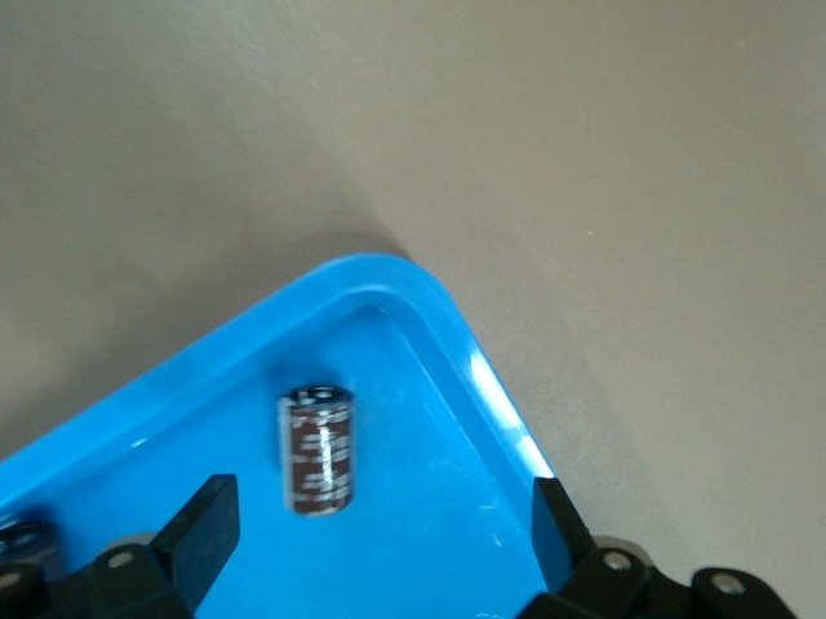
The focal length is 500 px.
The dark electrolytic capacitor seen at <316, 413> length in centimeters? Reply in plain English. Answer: Roughly 5.1 cm.
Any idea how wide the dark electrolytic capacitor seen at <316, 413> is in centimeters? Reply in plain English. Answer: Approximately 2.7 cm.
